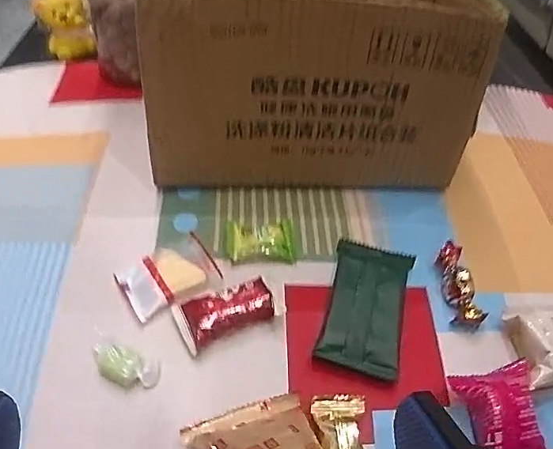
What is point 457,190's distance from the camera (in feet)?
1.277

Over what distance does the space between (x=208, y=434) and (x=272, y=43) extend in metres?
0.218

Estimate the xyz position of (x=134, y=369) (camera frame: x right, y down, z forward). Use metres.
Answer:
(-0.077, 0.080, 0.251)

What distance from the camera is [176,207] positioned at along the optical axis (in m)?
0.348

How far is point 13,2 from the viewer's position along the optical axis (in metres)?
1.663

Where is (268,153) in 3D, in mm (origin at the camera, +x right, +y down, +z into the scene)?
(-5, -49, 337)

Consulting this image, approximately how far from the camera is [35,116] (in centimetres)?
41.8

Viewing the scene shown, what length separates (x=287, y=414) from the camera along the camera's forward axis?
23.2 centimetres

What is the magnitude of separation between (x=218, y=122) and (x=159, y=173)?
0.201 ft

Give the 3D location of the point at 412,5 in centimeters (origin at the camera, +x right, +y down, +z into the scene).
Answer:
(8.4, -13.0, 26.2)

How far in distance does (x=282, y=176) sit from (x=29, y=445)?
0.812ft

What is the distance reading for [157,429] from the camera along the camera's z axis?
238 millimetres

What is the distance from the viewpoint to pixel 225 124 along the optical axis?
0.314m

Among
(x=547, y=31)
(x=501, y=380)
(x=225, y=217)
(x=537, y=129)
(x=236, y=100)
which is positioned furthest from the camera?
(x=547, y=31)

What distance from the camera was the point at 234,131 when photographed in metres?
0.320

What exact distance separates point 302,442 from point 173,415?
7.7 centimetres

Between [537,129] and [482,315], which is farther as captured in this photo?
[537,129]

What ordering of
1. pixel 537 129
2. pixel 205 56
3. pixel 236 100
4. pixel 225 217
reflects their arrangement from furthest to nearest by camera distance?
pixel 537 129 > pixel 225 217 > pixel 236 100 > pixel 205 56

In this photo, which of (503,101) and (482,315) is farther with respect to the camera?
(503,101)

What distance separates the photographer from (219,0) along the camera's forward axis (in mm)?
250

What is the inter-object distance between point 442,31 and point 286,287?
191 millimetres

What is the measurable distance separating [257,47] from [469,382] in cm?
22.8

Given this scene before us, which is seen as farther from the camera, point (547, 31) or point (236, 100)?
point (547, 31)
